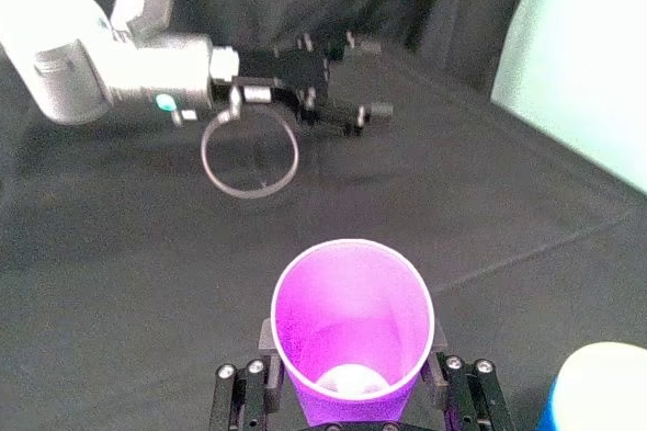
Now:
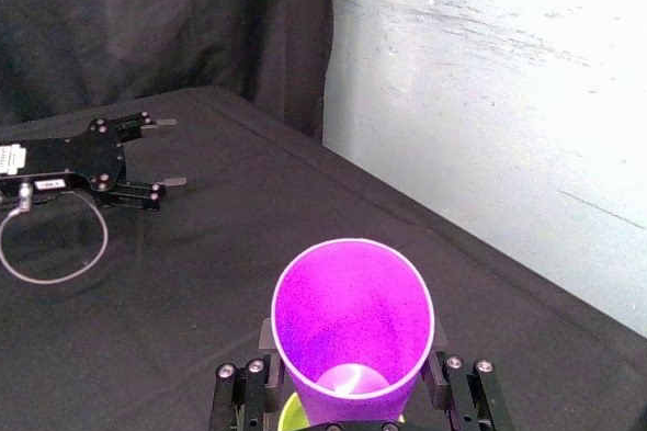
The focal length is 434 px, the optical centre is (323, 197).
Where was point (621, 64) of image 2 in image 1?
out of view
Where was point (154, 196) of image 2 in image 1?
[358, 121]
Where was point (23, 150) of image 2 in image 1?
[236, 55]
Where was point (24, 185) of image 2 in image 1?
[235, 92]
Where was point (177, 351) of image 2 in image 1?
hidden
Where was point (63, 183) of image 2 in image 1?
[268, 95]
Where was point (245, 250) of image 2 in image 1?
[425, 199]
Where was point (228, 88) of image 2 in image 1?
[393, 37]
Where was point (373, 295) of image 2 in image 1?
moved
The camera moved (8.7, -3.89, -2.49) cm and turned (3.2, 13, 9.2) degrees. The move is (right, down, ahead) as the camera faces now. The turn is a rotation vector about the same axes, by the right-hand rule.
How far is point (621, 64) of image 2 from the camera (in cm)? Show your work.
Match in image 1: out of view, so can't triangulate
Estimated depth ≈ 53.9 cm
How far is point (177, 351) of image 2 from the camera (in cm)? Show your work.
Match in image 1: hidden, so can't triangulate
Estimated depth ≈ 35.7 cm
